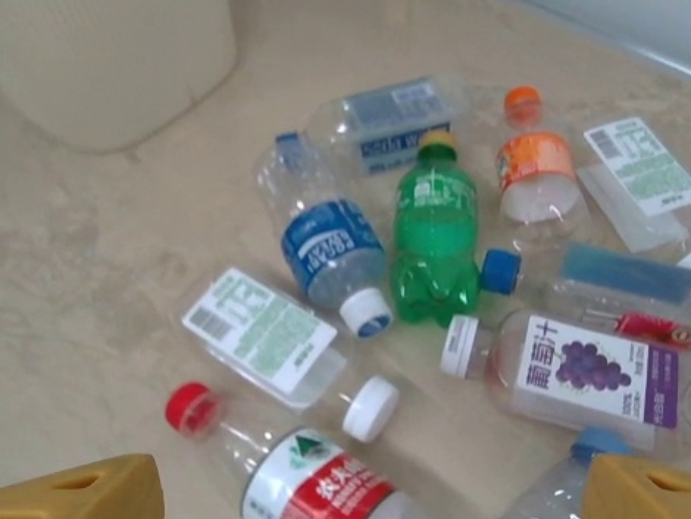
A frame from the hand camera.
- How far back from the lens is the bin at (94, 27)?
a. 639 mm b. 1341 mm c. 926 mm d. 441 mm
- d
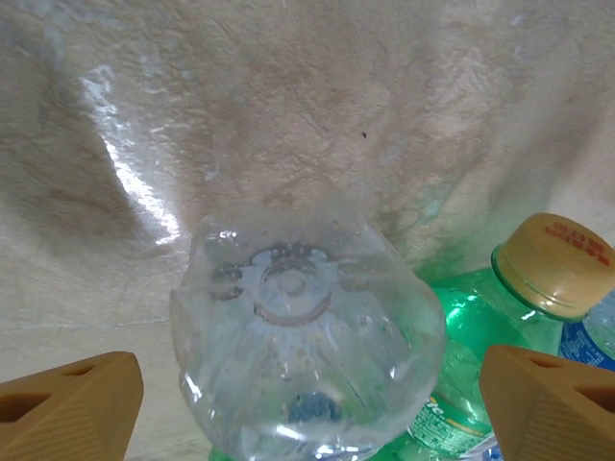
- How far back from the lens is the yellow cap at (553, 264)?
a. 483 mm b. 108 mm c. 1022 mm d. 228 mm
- b
